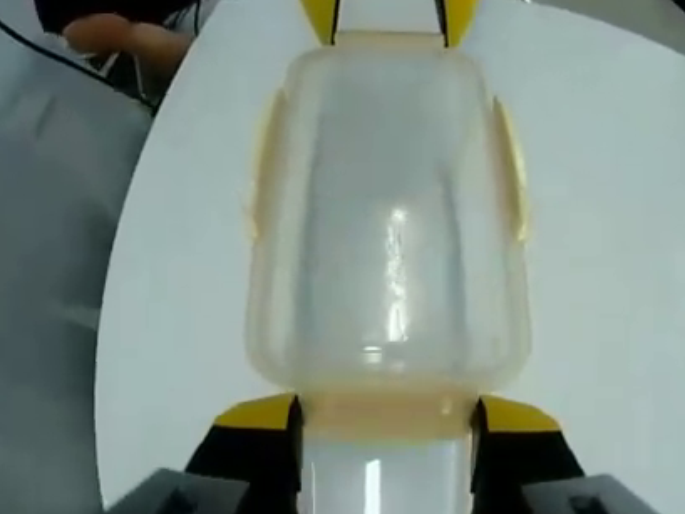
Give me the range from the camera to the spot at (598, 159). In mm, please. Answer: 263
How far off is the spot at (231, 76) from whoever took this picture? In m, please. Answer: 0.326
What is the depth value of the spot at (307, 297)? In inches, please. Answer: 7.0
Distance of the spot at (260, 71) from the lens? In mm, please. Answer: 324
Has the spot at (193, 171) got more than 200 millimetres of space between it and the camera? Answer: Yes
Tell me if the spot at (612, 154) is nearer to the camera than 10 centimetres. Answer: No
